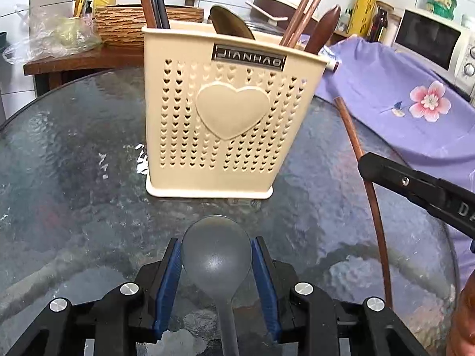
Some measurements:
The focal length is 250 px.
measured distance the translucent grey plastic spoon at (215, 247) to the wooden handle at (325, 28) - 18.4 cm
measured distance the purple flowered cloth at (394, 82) to the heart at (228, 110) - 88.3 cm
the purple flowered cloth vs the heart nearer - The heart
